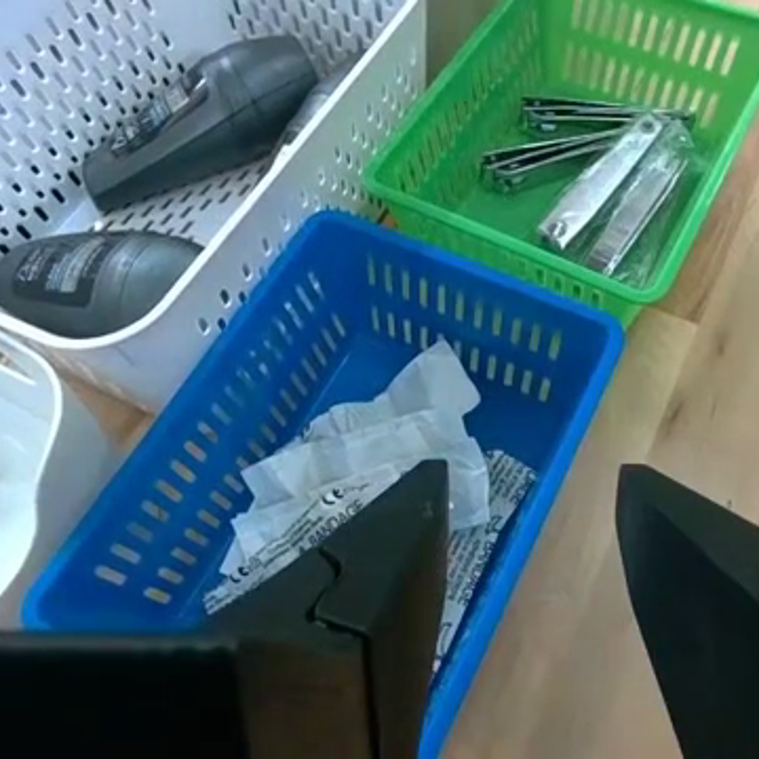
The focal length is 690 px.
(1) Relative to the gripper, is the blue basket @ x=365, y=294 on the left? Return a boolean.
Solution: True
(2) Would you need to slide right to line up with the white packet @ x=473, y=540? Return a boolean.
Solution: False
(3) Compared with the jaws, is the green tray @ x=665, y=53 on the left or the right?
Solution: Right
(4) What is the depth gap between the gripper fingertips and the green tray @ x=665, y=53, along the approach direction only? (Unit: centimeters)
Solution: Approx. 23.5 cm
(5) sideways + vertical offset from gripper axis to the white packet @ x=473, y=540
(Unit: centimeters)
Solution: 1.1 cm left; 6.7 cm down
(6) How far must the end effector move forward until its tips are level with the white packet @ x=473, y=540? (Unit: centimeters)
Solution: Approx. 9.4 cm
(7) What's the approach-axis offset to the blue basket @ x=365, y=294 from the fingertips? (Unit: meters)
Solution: Approx. 0.151 m
